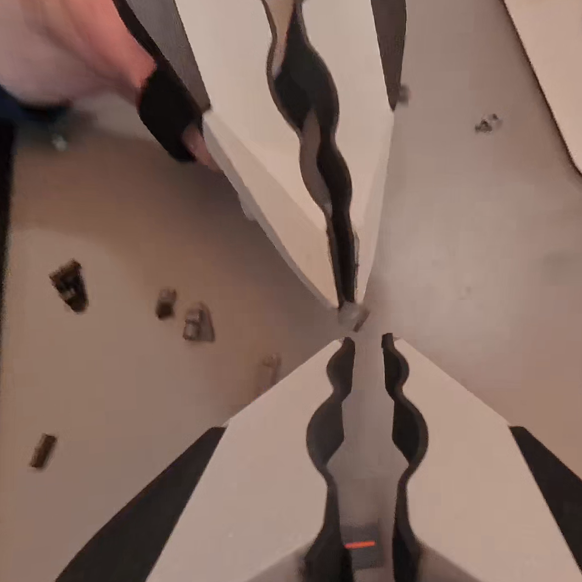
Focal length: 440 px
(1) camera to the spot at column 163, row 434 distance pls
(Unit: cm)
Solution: 22 cm.
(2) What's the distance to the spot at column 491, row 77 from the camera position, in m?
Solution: 0.29 m.
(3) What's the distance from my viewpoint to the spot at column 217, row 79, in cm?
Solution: 15 cm.
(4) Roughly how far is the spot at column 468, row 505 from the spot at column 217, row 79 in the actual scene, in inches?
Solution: 5 in.
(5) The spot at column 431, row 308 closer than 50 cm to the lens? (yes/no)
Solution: Yes.
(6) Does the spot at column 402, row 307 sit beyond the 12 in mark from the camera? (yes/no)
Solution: No.
